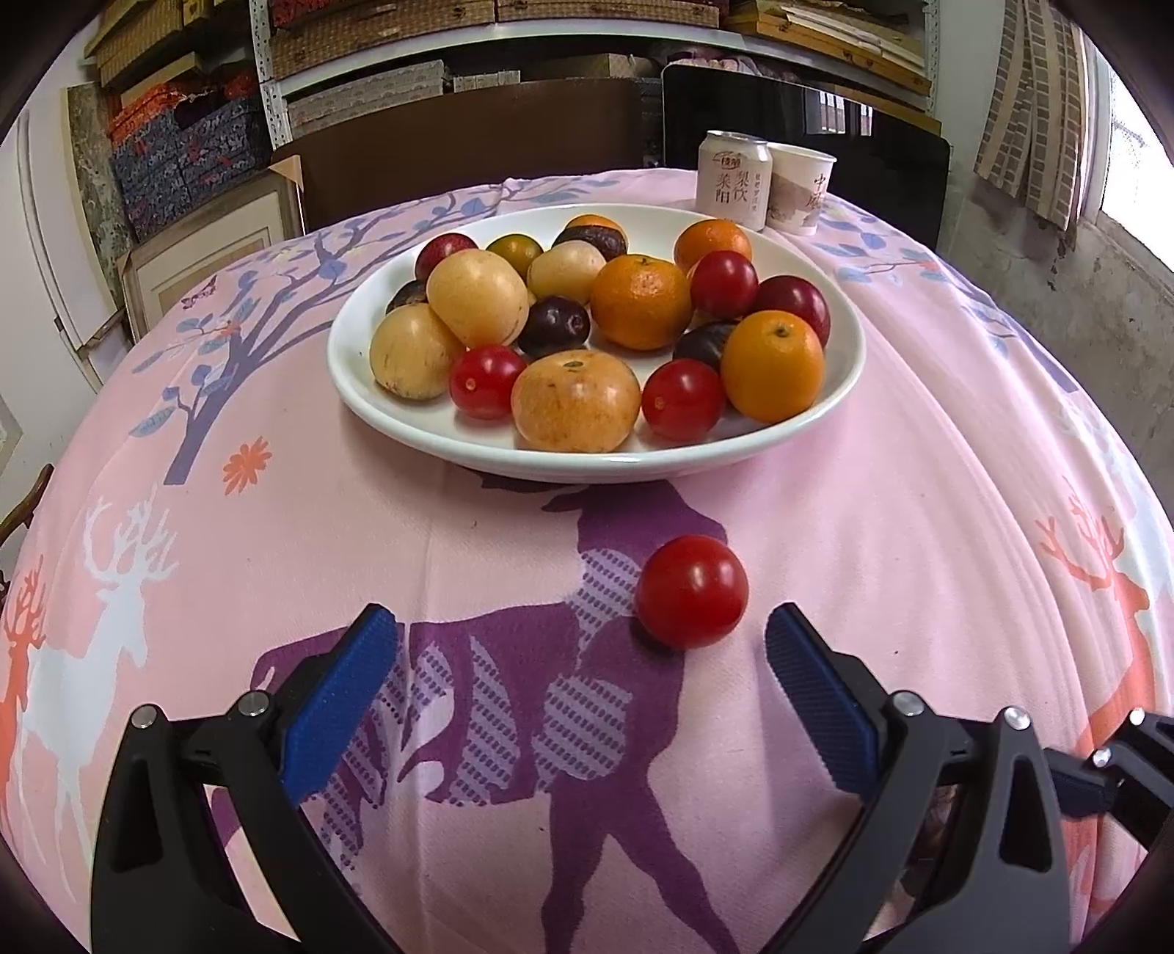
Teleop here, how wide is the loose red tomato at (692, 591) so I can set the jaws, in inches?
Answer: Probably around 1.2 in.
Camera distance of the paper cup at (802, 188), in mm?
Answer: Roughly 303 mm.
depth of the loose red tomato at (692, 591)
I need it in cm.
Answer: Approximately 10.7 cm.
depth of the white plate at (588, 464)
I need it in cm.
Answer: 11.8 cm.
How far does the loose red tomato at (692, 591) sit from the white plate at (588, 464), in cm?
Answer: Close to 4.2 cm.
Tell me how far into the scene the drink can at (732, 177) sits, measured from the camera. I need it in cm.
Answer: It's 29.4 cm away.
